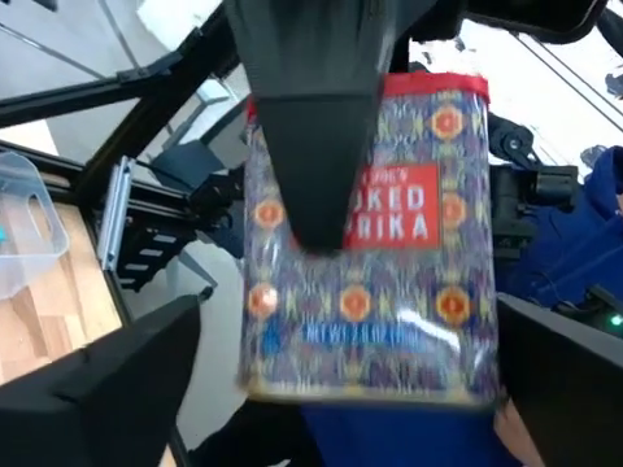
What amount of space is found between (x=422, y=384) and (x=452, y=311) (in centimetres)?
1.6

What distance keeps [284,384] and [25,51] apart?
2.678 metres

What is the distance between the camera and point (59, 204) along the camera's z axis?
0.557 metres

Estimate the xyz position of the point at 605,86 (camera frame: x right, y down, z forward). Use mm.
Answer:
(2325, -1166, 3343)

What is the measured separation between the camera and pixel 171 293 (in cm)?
186.0

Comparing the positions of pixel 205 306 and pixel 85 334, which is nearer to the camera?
pixel 85 334

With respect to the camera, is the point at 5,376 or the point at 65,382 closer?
the point at 65,382

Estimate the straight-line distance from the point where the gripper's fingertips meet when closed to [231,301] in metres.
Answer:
2.208

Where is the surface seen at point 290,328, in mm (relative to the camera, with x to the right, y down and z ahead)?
(-5, 21, 91)

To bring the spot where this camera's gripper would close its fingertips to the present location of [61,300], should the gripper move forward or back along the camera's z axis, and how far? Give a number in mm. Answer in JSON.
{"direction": "forward", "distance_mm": 353}

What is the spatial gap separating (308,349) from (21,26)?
2.857 metres

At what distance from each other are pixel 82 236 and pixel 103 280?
0.071 m

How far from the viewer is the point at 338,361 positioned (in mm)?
89

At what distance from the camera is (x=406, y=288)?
0.291 feet

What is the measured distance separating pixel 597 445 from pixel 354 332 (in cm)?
4.6

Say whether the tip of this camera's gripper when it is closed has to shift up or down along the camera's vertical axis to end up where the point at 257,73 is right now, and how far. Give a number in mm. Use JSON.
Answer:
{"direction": "up", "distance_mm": 56}

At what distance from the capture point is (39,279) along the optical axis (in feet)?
1.500

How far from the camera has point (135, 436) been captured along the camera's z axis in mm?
75

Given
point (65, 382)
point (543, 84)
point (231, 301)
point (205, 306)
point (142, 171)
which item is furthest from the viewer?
point (543, 84)

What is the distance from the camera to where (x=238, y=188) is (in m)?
0.736

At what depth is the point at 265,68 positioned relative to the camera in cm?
9.3

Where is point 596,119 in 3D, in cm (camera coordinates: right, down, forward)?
(223.5, -89.2, 331.6)

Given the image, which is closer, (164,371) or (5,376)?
(164,371)

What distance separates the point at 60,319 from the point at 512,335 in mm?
478

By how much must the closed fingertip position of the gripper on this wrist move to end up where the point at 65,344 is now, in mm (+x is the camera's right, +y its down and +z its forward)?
(-266, 96, 322)

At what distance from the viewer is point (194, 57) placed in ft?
1.599

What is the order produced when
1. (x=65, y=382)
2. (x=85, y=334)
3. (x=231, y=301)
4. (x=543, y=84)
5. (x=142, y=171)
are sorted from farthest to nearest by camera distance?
(x=543, y=84) → (x=231, y=301) → (x=142, y=171) → (x=85, y=334) → (x=65, y=382)
